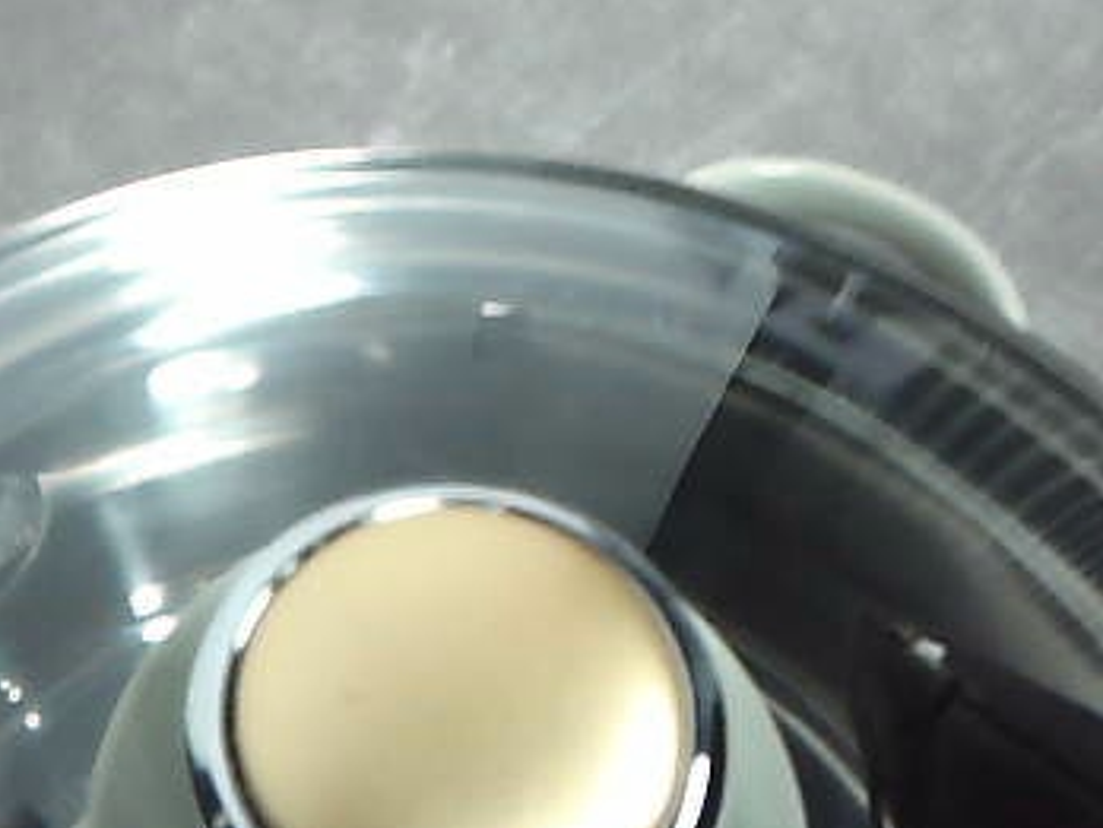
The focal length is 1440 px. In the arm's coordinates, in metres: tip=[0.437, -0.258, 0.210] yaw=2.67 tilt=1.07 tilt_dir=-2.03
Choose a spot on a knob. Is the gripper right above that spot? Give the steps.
Knob: at (464, 791)
Going straight down, the gripper lands at: (367, 661)
Error right in the picture ≈ 0.008 m
Error up in the picture ≈ -0.014 m
Picture right, in the arm's axes = (cos(yaw), sin(yaw)) = (cos(2.67), sin(2.67)) = (-0.891, 0.454)
Picture up, in the arm's axes = (-sin(yaw), cos(yaw)) = (-0.454, -0.891)
Move = error right × picture right + error up × picture up = 0.008 × (-0.891, 0.454) + (-0.014) × (-0.454, -0.891) = (-0.001, 0.016) m
Goal = tip + move = (0.437, -0.258) + (-0.001, 0.016) = (0.436, -0.242) m
Distance to move = √((-0.001)² + 0.016²) = 0.016 m
Lined up (within 0.02 m)? 0.016 < 0.02, so yes
